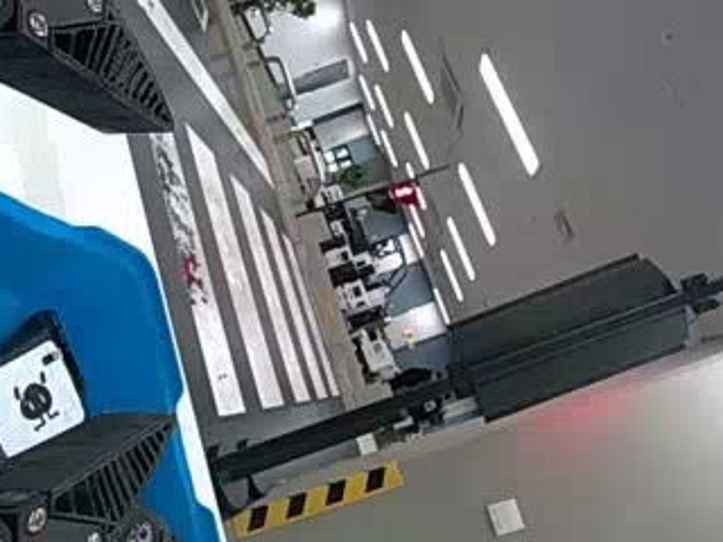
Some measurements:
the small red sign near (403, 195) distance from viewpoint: 7.48m.
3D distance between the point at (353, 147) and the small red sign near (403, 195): 1.69m.
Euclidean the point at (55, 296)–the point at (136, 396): 0.09m.
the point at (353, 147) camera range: 8.59m.
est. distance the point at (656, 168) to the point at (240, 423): 2.77m.
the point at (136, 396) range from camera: 0.36m.
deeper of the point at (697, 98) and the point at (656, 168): The point at (656, 168).
